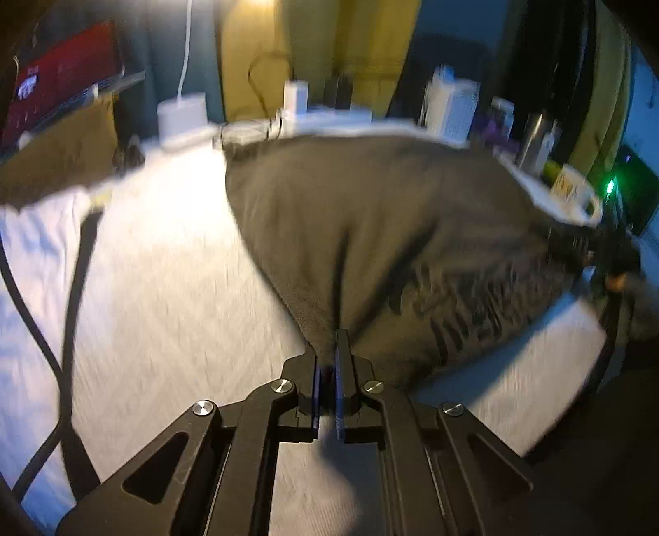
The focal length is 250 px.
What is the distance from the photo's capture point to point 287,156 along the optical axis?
0.279m

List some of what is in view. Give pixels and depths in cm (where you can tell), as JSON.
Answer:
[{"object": "white perforated plastic basket", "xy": [451, 107], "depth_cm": 40.1}, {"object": "dark olive-brown sweatshirt", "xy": [382, 231], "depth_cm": 20.2}, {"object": "white power strip", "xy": [330, 118], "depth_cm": 40.1}, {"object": "black cable", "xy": [38, 330]}, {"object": "white textured bedcover", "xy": [165, 288], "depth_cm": 16.9}]

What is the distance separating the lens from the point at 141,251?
188mm

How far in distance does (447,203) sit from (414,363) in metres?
0.188

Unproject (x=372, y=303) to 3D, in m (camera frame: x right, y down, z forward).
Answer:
(0.029, 0.020, 0.158)

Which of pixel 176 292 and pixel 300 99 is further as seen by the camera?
pixel 300 99

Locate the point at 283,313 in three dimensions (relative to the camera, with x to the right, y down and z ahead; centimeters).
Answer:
(-3.0, 2.8, 17.1)

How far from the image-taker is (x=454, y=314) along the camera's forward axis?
0.522ft

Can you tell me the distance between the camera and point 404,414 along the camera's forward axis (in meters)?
0.063

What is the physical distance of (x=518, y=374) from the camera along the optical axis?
149 millimetres

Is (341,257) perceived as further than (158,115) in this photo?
No

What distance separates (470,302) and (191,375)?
0.201 meters

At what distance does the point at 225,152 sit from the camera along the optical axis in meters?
0.305

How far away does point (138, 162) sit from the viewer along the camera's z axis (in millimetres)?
283

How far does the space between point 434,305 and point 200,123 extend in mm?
455

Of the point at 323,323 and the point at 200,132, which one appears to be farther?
the point at 200,132

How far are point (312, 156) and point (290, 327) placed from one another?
0.215 metres

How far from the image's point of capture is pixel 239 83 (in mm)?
344
